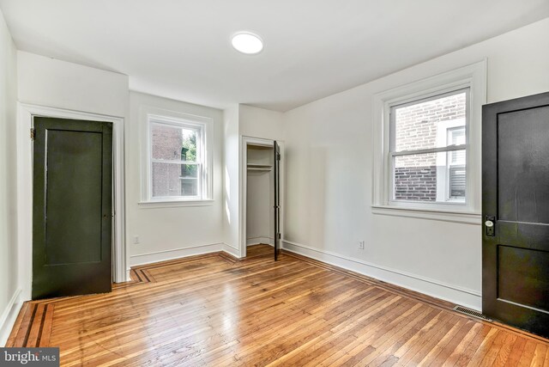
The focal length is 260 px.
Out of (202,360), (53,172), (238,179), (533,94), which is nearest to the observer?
(202,360)

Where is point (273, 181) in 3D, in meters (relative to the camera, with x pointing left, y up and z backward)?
(0.03, 0.03, -5.37)

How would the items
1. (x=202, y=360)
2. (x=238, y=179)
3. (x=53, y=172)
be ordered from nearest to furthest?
(x=202, y=360) < (x=53, y=172) < (x=238, y=179)

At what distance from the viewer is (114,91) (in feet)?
10.9

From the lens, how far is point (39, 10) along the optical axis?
2166 millimetres

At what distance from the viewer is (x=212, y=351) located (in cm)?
202

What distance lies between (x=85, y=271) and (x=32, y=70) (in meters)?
2.26

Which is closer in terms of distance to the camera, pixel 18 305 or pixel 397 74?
pixel 18 305

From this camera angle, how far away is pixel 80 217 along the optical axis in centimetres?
301

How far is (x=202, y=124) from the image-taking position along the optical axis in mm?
4738

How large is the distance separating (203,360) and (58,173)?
2.53 metres

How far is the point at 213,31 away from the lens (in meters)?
2.41

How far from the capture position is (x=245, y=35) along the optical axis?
2479 millimetres

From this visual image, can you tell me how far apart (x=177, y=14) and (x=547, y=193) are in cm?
339

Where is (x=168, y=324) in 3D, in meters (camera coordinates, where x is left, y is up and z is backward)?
(0.96, -1.28, -2.41)

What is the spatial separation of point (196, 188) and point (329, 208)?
238 cm

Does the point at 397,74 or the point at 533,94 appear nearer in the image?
the point at 533,94

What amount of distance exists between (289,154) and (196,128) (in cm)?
175

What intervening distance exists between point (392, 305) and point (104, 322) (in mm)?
2822

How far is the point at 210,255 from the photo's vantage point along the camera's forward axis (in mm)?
4664

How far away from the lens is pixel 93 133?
3047mm

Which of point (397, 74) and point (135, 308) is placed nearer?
point (135, 308)

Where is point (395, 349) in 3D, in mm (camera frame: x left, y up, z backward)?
(-937, -1287, -2059)
